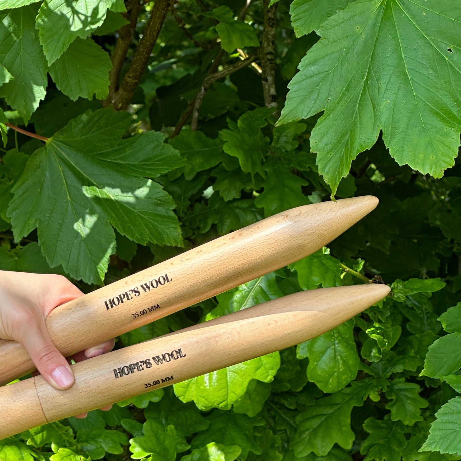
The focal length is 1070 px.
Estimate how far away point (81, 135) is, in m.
1.015
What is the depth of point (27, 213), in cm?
98.2
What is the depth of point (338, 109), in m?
0.814
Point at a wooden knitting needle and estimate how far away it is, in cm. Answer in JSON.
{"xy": [160, 363], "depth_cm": 78.1}
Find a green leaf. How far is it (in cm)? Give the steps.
Position in the image: (94, 192)
Opposite edges: (18, 238), (166, 146)
Size in the image = √((166 − 18)² + (238 − 146)²) = 174 px
True size ≈ 16.0 cm
Distance = focal length × true size / size in the image = 1070 × 16.0 / 174 = 98.4 cm
